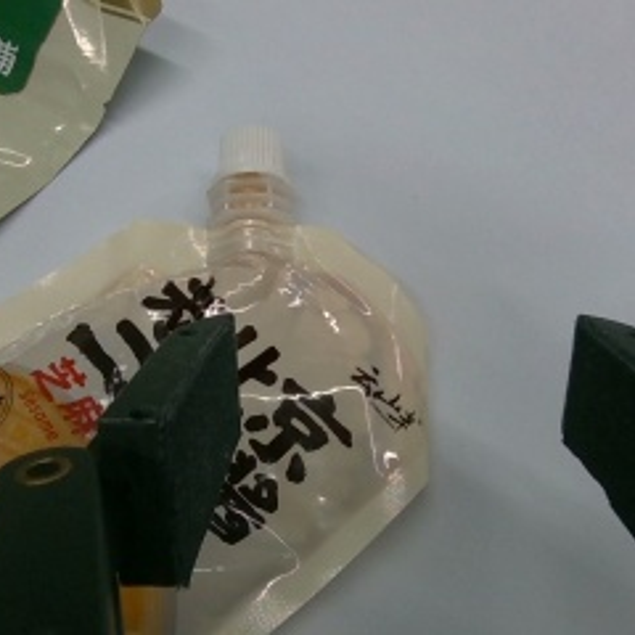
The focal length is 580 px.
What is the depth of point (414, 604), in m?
0.114
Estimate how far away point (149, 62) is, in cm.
18.4
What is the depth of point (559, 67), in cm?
20.8
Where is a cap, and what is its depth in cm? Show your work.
Pixel: (250, 141)
Opposite edges: (220, 150), (280, 155)
Apparent size = √((280 − 220)² + (155 − 150)²) = 60 px
Physical size ≈ 1.8 cm
Distance from the camera = focal length × physical size / apparent size = 580 × 1.8 / 60 = 17.4 cm
